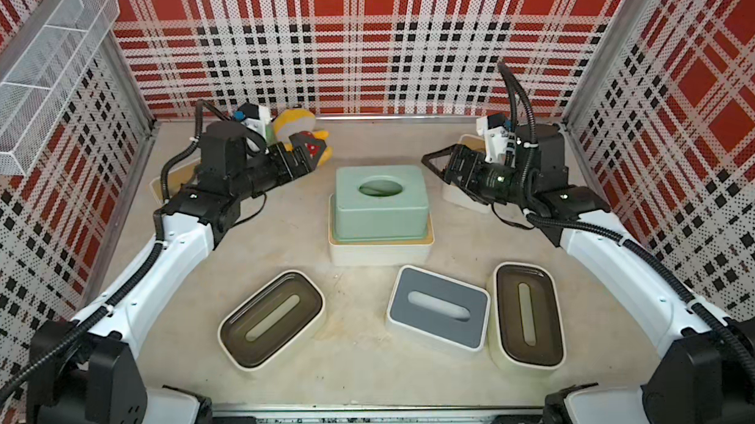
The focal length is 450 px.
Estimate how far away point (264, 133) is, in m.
0.729
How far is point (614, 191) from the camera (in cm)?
109.2
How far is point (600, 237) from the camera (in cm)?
53.3
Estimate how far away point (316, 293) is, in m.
0.847
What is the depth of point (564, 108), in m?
1.243
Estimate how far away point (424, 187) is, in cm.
85.5
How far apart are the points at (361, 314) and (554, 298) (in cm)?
36.8
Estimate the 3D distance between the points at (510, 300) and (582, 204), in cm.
33.0
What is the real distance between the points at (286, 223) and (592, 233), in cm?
64.7
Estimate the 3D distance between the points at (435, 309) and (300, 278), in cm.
26.9
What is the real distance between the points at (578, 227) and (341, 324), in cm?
50.1
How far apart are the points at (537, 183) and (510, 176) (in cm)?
7.3
